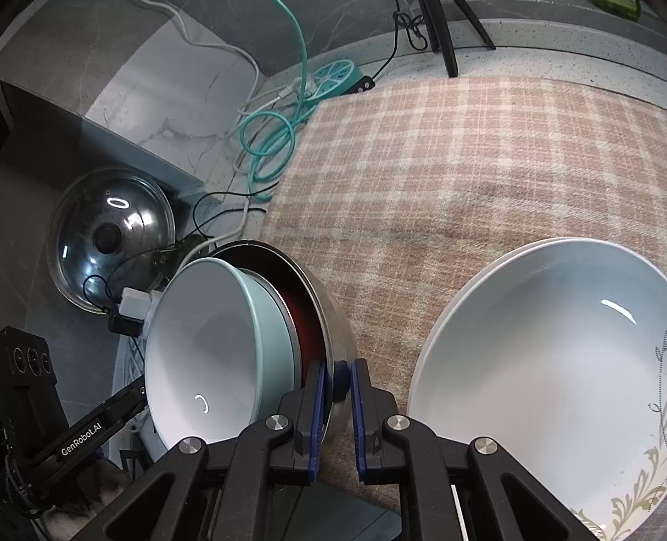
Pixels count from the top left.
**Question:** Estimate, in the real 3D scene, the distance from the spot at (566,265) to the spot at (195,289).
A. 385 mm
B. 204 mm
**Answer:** B

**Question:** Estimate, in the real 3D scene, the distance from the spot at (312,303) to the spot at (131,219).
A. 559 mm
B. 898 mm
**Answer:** A

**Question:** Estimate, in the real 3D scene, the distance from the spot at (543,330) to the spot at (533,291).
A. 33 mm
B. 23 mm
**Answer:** B

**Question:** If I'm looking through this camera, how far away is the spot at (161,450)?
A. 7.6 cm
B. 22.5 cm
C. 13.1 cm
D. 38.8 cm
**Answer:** D

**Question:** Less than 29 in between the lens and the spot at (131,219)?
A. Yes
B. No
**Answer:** A

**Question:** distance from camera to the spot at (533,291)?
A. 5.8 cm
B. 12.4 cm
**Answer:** B

